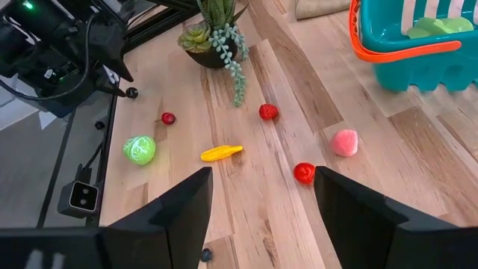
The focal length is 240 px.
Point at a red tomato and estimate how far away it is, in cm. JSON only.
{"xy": [304, 169], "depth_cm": 28.3}
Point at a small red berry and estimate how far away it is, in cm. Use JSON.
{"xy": [267, 110], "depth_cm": 34.6}
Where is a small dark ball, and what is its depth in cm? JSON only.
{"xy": [131, 92], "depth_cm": 51.2}
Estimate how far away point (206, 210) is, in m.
0.092
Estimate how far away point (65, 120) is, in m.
2.314
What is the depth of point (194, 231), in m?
0.079
